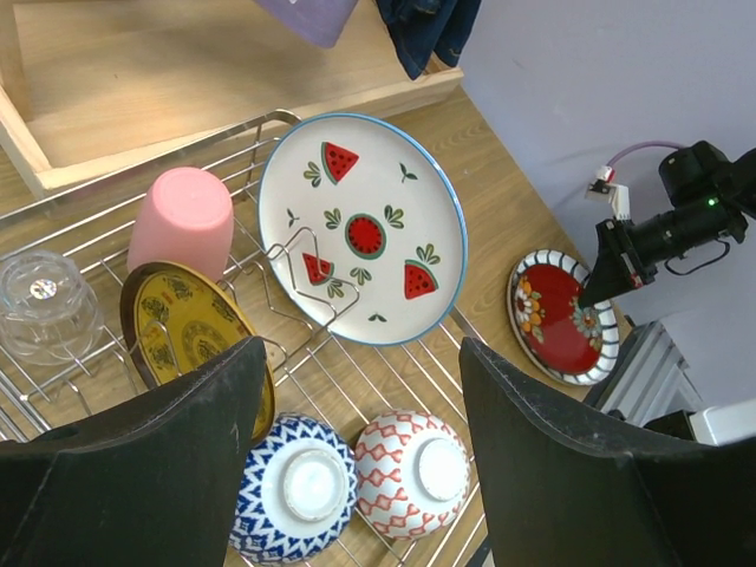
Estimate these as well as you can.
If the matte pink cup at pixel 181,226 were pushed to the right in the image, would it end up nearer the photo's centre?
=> Yes
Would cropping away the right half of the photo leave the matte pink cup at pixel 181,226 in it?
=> Yes
